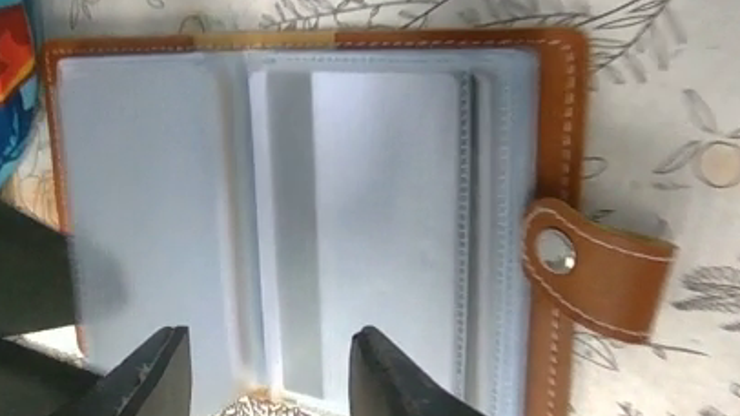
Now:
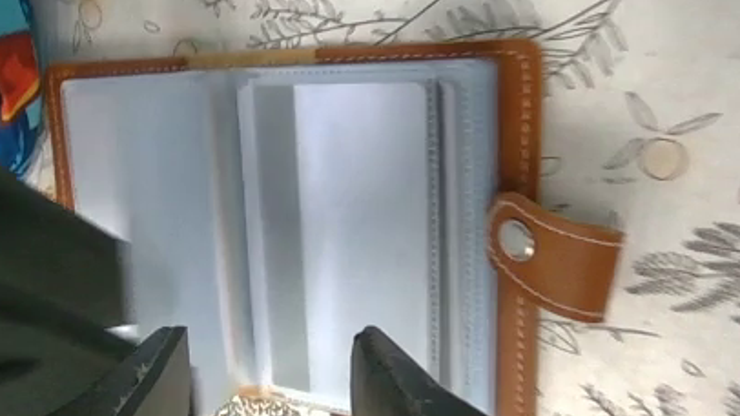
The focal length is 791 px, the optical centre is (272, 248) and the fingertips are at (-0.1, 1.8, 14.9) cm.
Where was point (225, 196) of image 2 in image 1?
[233, 190]
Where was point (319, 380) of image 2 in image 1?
[334, 387]
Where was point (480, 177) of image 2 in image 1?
[516, 180]
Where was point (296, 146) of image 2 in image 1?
[312, 139]
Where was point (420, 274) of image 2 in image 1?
[446, 282]
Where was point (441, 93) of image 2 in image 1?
[476, 86]
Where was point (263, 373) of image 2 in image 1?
[273, 376]
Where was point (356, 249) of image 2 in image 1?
[376, 252]
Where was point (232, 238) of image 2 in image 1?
[240, 235]
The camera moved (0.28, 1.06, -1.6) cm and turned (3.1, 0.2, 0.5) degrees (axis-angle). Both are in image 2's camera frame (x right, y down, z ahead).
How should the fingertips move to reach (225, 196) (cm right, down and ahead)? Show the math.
Same point in image 1: (233, 190)
Lens distortion: small
With the camera's turn undone = (233, 190) rotated by (-3.1, -0.2, -0.5) degrees = (230, 233)
Shift in y = 233 - 196 = 37 px
Pixels from centre = 233 - 248 = -15 px
Depth = (focal length · move down - pixels from centre · move ahead) / shift = (791 · 1.06 - (-15) · (-1.6)) / 37 = (838.46 - 24) / 37 = 814.46 / 37 = 22.0 cm
Right of the camera = (x - centre x) · depth / focal length = (225 - 272) · 22.0 / 791 = -1.3 cm
Down from the camera = (y - centre y) · depth / focal length = (196 - 248) · 22.0 / 791 = -1.4 cm
Offset = (right, down, depth) - fingertips = (-1.3, -1.4, 22.0) - (-0.1, 1.8, 14.9) = (-1.2, -3.2, 7.1) cm
Between the fingers? no
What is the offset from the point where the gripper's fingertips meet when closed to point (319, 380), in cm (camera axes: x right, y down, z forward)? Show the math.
Same point in image 1: (334, 387)
Lens distortion: small
With the camera's turn undone = (334, 387) rotated by (-3.1, -0.2, -0.5) degrees = (333, 431)
Shift in y = 431 - 380 = 51 px
Pixels from centre = 431 - 248 = 183 px
Depth = (focal length · move down - pixels from centre · move ahead) / shift = (791 · 1.06 - 183 · (-1.6)) / 51 = (838.46 - (-292.8)) / 51 = 1131.26 / 51 = 22.2 cm
Right of the camera = (x - centre x) · depth / focal length = (319 - 272) · 22.2 / 791 = 1.3 cm
Down from the camera = (y - centre y) · depth / focal length = (380 - 248) · 22.2 / 791 = 3.7 cm
Offset = (right, down, depth) - fingertips = (1.3, 3.7, 22.2) - (-0.1, 1.8, 14.9) = (1.4, 1.9, 7.3) cm
Between the fingers? no
